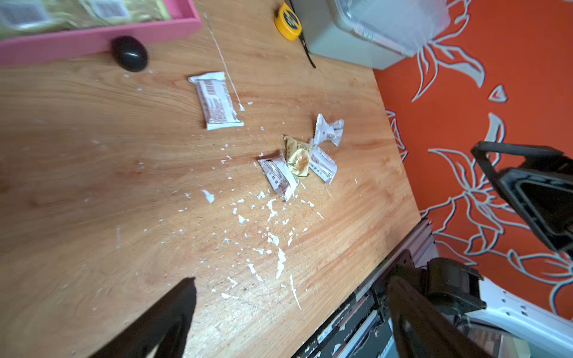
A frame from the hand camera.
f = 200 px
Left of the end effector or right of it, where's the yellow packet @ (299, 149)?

right

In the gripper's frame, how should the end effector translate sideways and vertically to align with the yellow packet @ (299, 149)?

right: 0.7 inches; down: 1.2 inches

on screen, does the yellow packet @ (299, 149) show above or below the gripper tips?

above

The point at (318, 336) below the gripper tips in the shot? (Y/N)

Y

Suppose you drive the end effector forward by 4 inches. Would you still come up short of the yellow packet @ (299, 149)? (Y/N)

Y

